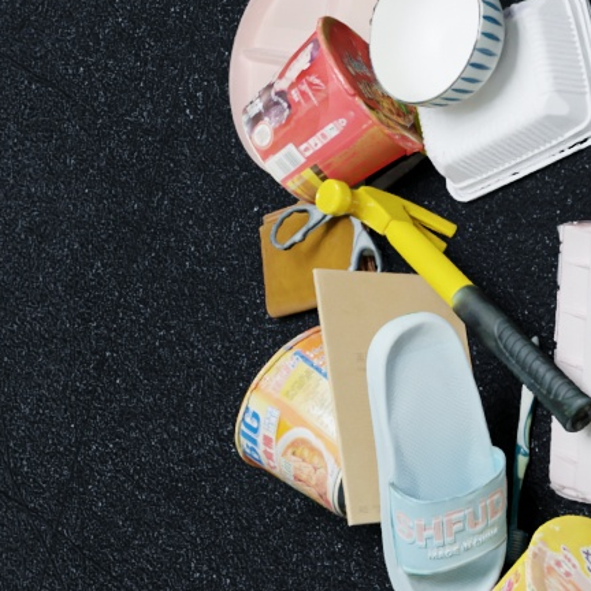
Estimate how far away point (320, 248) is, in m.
1.188
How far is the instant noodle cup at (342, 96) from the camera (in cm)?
108.1
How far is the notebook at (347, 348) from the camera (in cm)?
104.5
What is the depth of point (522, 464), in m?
1.034
